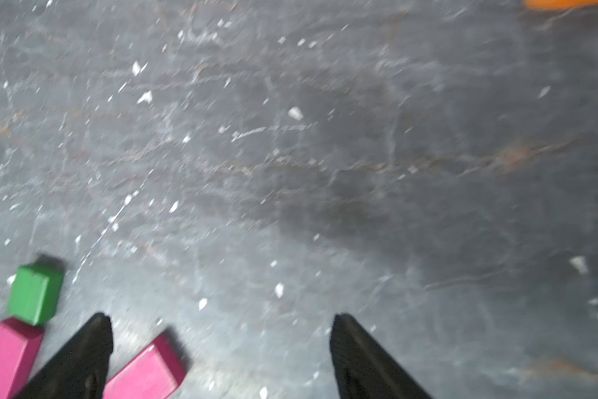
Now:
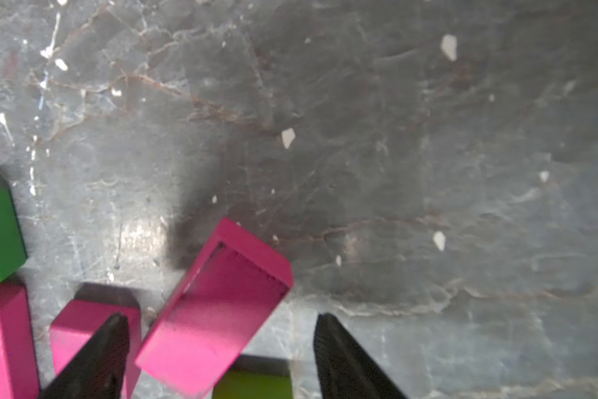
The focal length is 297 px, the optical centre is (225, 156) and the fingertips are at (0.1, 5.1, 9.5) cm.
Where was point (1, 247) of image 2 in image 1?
[47, 305]
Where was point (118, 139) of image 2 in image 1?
[126, 271]
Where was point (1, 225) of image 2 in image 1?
[53, 292]
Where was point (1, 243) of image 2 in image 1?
[48, 302]
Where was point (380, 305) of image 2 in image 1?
out of view
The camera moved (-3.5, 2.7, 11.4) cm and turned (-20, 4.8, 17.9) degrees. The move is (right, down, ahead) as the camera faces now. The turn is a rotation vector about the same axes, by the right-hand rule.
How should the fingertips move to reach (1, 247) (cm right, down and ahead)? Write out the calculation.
In image 1: (47, 305)
Lens distortion: small, but non-square pixels can throw off triangulation
Depth ≈ 11.1 cm
Right of the camera ≈ -8.4 cm
Down from the camera ≈ 3.2 cm
From the fingertips = (right, down, depth) - fingertips = (-8.4, 3.2, 11.1) - (0.1, 5.1, 9.5) = (-8.5, -1.9, 1.6) cm
Between the fingers? no
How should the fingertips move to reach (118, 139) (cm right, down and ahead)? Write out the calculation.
In image 1: (126, 271)
Lens distortion: small, but non-square pixels can throw off triangulation
Depth ≈ 10.5 cm
Right of the camera = (x - centre x) × depth / focal length = (118 - 225) × 10.5 / 297 = -3.8 cm
Down from the camera = (y - centre y) × depth / focal length = (139 - 156) × 10.5 / 297 = -0.6 cm
From the fingertips = (right, down, depth) - fingertips = (-3.8, -0.6, 10.5) - (0.1, 5.1, 9.5) = (-3.9, -5.7, 1.0) cm
Between the fingers? no
